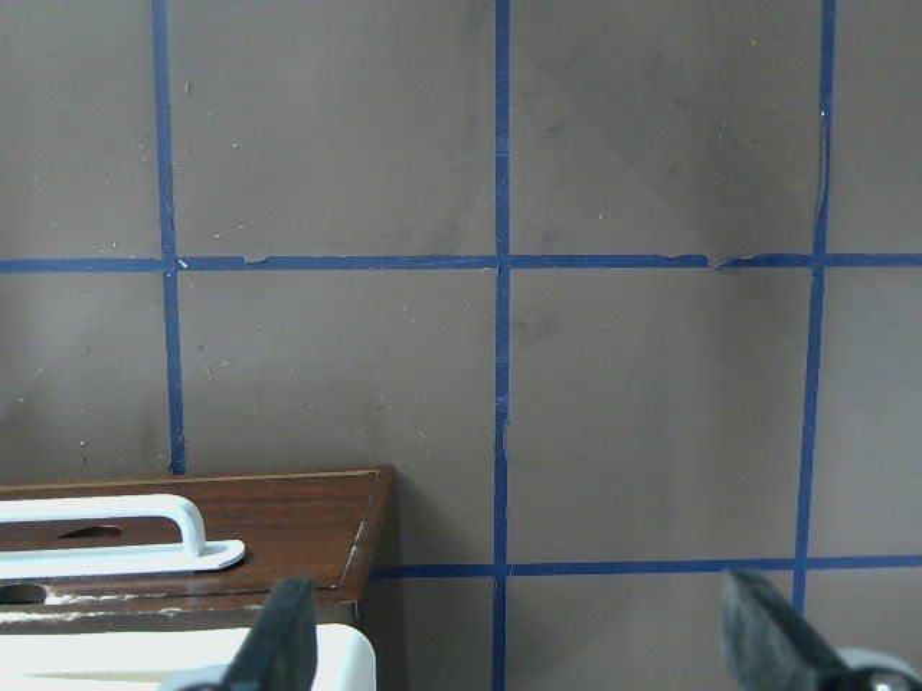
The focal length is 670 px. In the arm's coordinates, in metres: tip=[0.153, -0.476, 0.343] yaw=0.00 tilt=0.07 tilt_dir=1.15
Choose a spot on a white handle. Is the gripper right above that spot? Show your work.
White handle: at (190, 554)
Spot straight below the gripper: (468, 399)
Gap right in the picture ≈ -0.164 m
Gap up in the picture ≈ -0.067 m
Picture right, in the arm's axes = (cos(yaw), sin(yaw)) = (cos(0.00), sin(0.00)) = (1.000, 0.000)
Picture up, in the arm's axes = (-sin(yaw), cos(yaw)) = (0.000, 1.000)
Move = gap right × picture right + gap up × picture up = -0.164 × (1.000, 0.000) + (-0.067) × (0.000, 1.000) = (-0.164, -0.067) m
New position = tip + move = (0.153, -0.476) + (-0.164, -0.067) = (-0.011, -0.543) m
Distance to move = √((-0.164)² + (-0.067)²) = 0.177 m
Lined up (within 0.02 m)? 0.177 ≥ 0.02, so no
